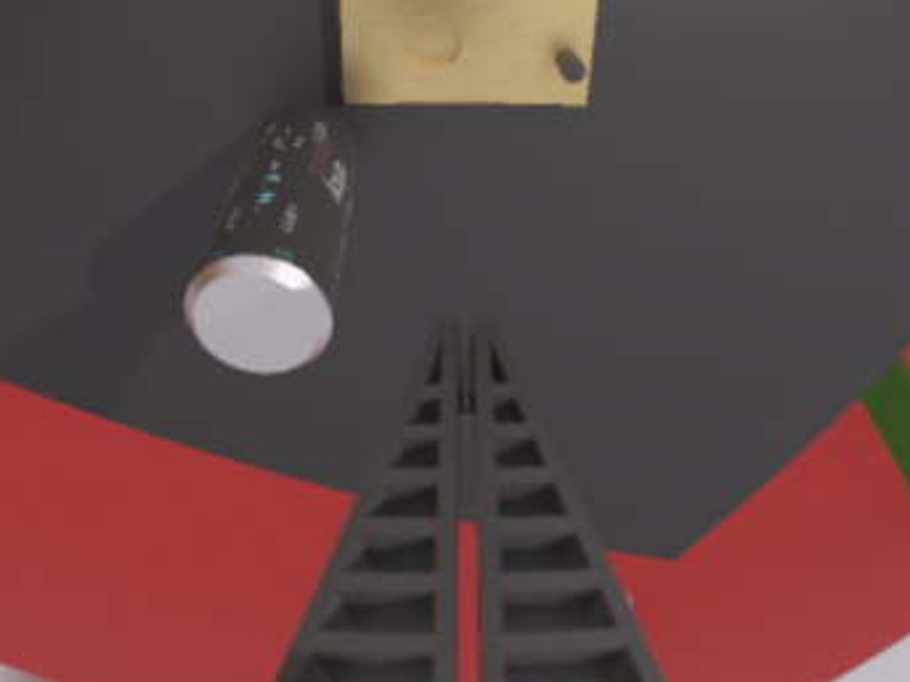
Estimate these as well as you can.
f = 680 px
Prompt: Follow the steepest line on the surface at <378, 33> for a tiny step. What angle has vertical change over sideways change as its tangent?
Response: Approximately 0 deg.

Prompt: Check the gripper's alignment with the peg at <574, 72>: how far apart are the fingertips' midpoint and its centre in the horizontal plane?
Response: Approximately 2 in.

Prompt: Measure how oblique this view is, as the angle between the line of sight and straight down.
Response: Approximately 42 deg.

